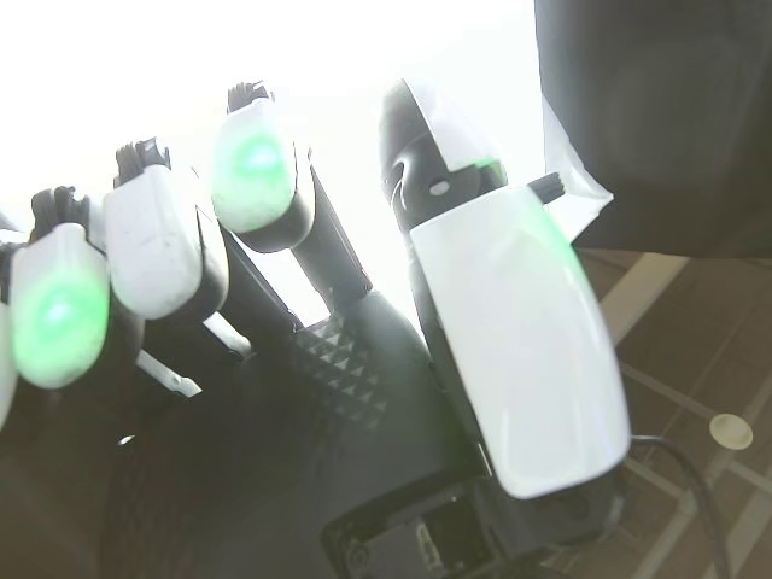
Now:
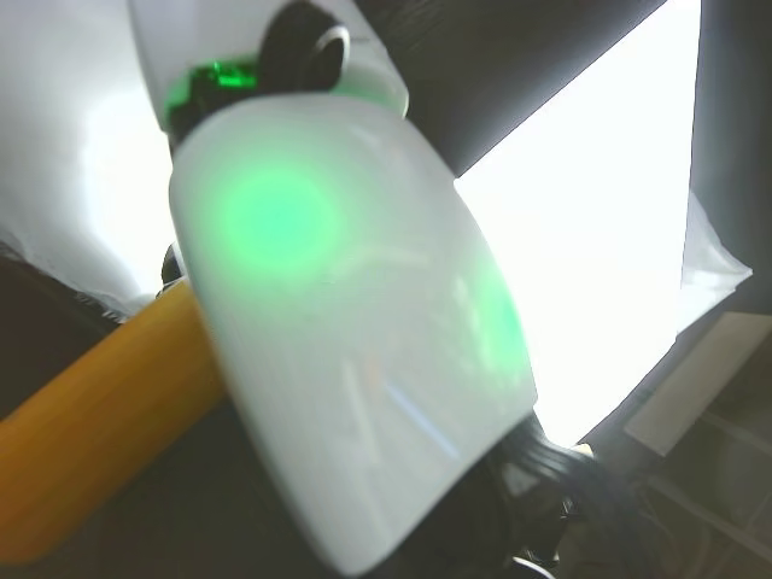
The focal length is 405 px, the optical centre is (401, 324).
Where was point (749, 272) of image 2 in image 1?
[611, 196]
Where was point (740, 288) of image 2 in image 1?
[604, 213]
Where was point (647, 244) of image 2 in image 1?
[505, 156]
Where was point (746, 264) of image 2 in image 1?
[607, 189]
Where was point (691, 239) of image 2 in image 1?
[555, 159]
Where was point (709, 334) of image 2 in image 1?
[617, 287]
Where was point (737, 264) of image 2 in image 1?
[600, 189]
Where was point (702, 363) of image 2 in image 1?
[609, 314]
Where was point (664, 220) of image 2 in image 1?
[520, 132]
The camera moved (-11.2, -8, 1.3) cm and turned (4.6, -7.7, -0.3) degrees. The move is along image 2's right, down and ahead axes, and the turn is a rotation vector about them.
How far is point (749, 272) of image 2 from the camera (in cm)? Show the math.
In image 1: (611, 196)
Lens distortion: too large to triangulate
Depth by eye ≈ 63.5 cm
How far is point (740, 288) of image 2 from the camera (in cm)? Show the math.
In image 1: (604, 213)
Lens distortion: too large to triangulate
Depth by eye ≈ 67.7 cm
